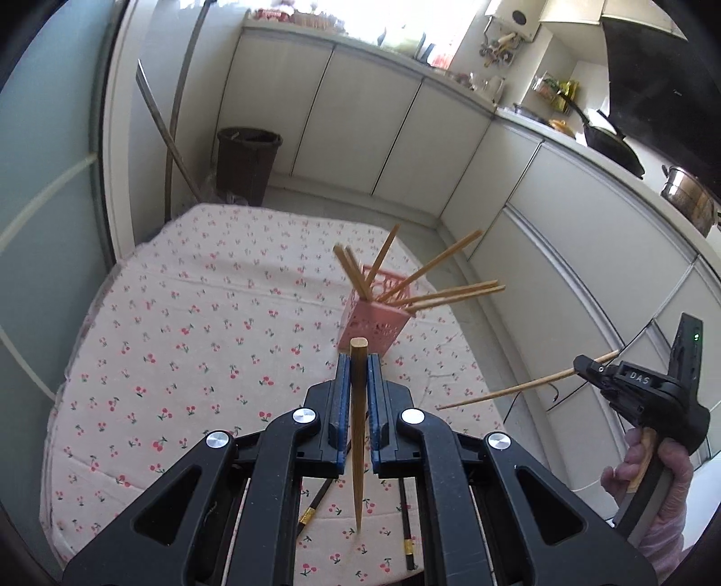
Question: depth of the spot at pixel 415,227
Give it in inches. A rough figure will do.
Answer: Approx. 56 in.

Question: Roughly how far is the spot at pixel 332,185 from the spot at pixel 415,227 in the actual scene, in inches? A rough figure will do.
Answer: Approx. 19 in.

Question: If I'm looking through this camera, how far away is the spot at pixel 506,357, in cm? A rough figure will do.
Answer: Approx. 93 cm.

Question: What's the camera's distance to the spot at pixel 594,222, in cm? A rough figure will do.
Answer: Approx. 59 cm.

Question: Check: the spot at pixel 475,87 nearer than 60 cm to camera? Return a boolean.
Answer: False

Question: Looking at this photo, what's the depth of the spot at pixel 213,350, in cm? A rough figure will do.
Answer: Approx. 31 cm.

